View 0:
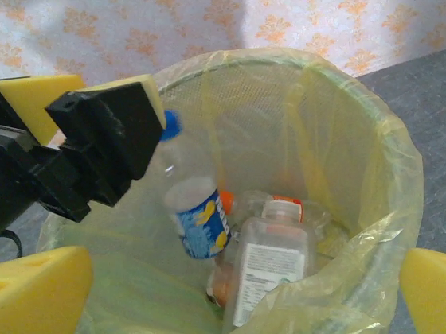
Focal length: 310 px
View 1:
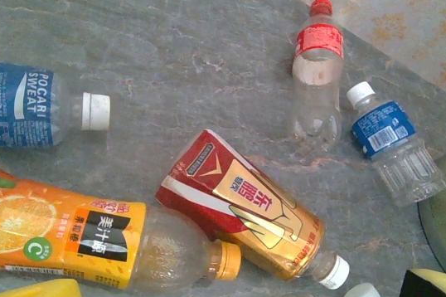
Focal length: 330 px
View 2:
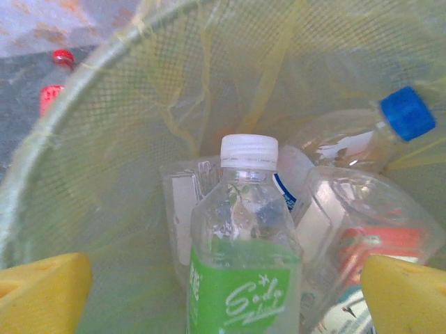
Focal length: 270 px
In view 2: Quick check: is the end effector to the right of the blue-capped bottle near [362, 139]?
Nope.

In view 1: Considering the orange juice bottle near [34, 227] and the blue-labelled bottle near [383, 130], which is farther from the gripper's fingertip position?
The blue-labelled bottle.

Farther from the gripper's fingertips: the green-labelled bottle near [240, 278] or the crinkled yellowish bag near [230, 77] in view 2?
The crinkled yellowish bag.

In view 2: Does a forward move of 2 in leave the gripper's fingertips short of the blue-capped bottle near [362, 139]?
Yep.

